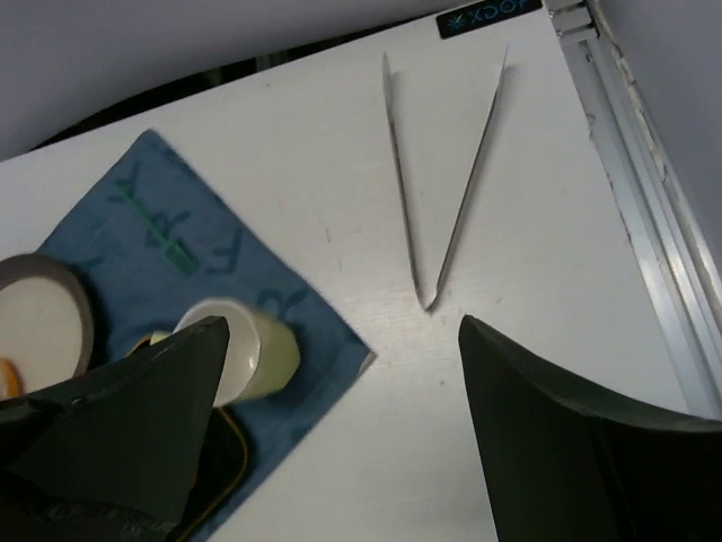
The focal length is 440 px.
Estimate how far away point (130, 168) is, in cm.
55.2
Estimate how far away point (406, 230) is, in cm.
44.2
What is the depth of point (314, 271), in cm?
45.9
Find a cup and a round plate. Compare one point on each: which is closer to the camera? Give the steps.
Cup: at (262, 356), depth: about 34.3 cm
Round plate: at (46, 318), depth: about 52.5 cm
Compare the depths: 34.3 < 52.5
Answer: cup
